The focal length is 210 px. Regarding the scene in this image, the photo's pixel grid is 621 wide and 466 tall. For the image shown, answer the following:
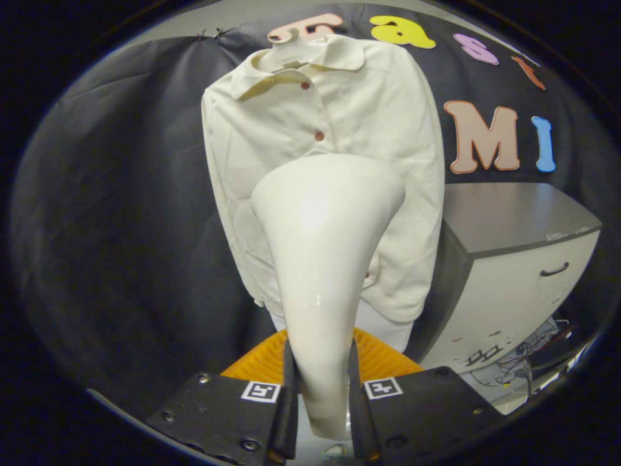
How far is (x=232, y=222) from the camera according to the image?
363 mm

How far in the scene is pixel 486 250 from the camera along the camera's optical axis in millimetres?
239

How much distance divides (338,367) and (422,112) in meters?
0.33

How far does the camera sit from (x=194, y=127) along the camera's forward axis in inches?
16.60

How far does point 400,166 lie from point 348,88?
147mm

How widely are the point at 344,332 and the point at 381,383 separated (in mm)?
43

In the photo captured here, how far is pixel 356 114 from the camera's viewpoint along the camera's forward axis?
0.23 metres

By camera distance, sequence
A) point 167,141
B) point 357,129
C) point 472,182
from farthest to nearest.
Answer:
point 472,182, point 167,141, point 357,129

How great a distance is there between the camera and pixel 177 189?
427 mm

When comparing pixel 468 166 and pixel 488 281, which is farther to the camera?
pixel 468 166

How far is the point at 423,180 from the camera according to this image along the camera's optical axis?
25.2cm

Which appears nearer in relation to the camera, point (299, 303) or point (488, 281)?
point (299, 303)

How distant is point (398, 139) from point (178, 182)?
1.580 ft

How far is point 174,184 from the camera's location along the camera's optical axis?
1.376 ft

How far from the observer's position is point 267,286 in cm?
40.5

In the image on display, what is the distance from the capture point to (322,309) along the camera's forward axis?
0.325 ft

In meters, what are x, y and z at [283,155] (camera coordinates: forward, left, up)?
(0.287, 0.042, 0.131)

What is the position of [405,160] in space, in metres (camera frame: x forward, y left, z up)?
(0.244, -0.126, 0.114)

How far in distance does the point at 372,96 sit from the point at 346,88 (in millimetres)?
39

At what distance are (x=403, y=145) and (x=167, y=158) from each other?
506 mm

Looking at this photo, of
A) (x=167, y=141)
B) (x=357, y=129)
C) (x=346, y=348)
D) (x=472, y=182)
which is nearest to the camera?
(x=346, y=348)

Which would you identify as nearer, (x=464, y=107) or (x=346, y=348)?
(x=346, y=348)

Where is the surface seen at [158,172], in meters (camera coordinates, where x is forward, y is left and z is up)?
(0.378, 0.369, 0.168)
